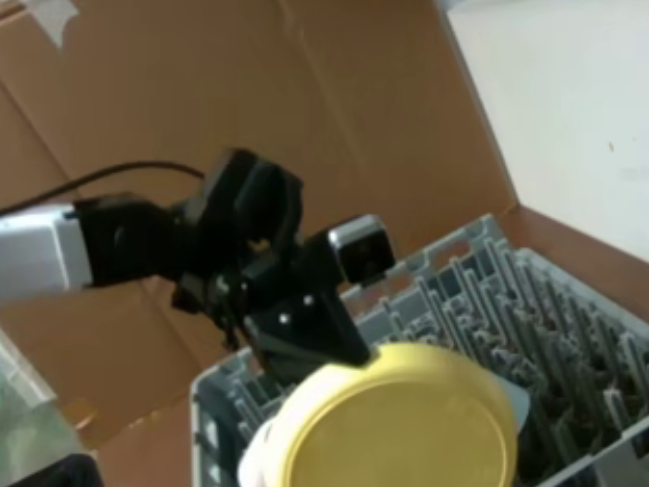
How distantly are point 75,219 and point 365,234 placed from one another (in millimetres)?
197

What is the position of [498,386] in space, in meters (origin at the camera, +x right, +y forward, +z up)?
(0.120, 0.448, -0.098)

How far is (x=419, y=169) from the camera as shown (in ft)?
3.575

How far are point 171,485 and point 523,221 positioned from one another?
665 millimetres

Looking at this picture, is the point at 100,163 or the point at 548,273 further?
the point at 100,163

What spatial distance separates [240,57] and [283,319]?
631 millimetres

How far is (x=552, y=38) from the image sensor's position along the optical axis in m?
0.797

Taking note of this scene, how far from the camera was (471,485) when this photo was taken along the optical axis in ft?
1.483

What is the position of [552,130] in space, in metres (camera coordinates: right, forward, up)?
(0.318, 0.909, 0.158)

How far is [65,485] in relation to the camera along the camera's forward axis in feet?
0.309

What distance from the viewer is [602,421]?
0.610 m

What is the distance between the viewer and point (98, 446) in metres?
1.123

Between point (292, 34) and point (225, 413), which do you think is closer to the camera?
point (225, 413)

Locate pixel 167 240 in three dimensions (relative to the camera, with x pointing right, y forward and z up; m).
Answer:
(-0.109, 0.505, 0.002)

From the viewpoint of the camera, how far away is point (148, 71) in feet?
3.248

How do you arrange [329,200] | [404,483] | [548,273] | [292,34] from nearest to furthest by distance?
[404,483]
[548,273]
[292,34]
[329,200]

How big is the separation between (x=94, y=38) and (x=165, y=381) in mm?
517

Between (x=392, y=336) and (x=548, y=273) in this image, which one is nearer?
(x=548, y=273)

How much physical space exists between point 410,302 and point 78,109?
52.6 cm

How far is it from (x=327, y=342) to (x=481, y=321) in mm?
439

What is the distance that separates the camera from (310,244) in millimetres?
503

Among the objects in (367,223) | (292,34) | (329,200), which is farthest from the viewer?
(329,200)

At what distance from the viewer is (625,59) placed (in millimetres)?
674
